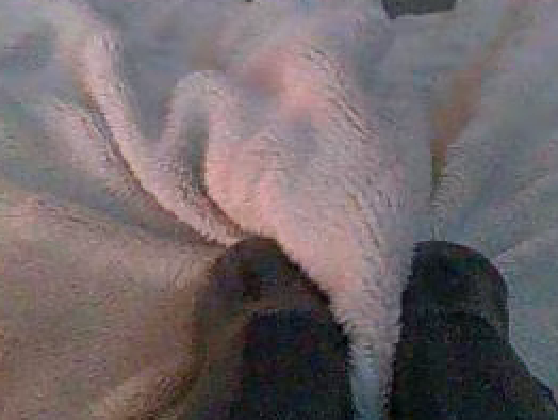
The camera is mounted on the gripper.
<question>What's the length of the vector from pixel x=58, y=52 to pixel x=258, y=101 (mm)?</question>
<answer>about 39 mm</answer>
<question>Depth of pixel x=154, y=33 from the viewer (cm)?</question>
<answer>about 15.5 cm</answer>
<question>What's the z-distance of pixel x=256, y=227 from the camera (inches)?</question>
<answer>about 3.9 in</answer>
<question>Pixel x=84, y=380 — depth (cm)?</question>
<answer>about 9.4 cm</answer>
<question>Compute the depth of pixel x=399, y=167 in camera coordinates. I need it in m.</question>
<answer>about 0.096 m</answer>
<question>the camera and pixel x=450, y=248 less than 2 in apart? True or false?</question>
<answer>false</answer>
